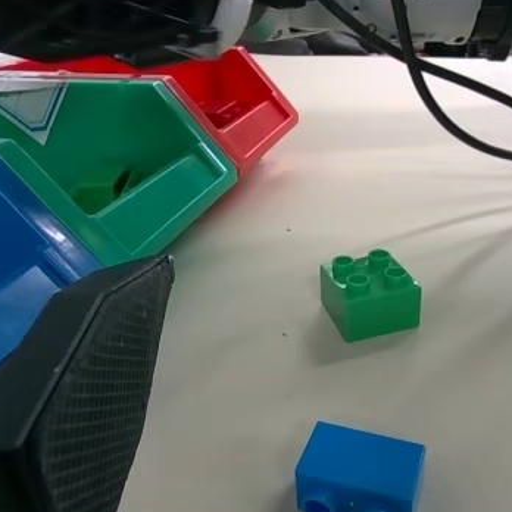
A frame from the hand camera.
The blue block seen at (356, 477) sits fifteen centimetres from the camera.
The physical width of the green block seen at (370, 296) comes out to four centimetres.
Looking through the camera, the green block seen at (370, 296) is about twenty-three centimetres away.
